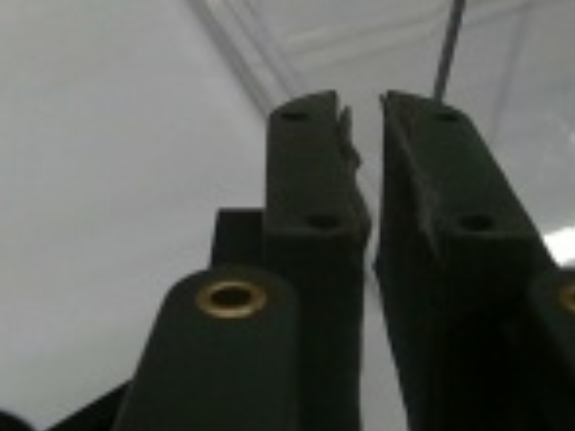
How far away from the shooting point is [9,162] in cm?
20.3

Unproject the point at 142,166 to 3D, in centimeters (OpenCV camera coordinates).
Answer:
(-3.5, -1.2, 20.4)

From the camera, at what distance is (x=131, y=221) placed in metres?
0.194

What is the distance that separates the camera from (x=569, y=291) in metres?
0.063

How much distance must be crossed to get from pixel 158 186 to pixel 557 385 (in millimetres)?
153

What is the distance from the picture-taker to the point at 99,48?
23.1cm

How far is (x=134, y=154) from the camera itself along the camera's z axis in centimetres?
20.6

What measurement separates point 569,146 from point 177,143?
99 millimetres

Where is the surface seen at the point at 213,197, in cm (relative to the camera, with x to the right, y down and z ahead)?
(-1.7, -0.5, 19.9)

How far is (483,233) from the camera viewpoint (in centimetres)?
6.8

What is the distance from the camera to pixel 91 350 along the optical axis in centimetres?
17.2

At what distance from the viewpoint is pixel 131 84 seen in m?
0.223

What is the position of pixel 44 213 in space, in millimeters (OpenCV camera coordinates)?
(-55, -1, 194)

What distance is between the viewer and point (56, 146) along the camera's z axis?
8.15 inches
